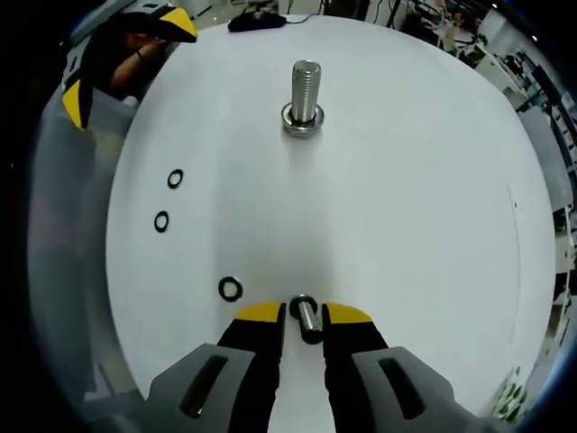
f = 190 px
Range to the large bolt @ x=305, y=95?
0.111 m
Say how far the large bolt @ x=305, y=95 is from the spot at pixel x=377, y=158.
0.083 m
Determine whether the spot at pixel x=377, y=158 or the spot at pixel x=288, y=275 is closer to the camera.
The spot at pixel x=288, y=275
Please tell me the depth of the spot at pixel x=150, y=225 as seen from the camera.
0.136 m
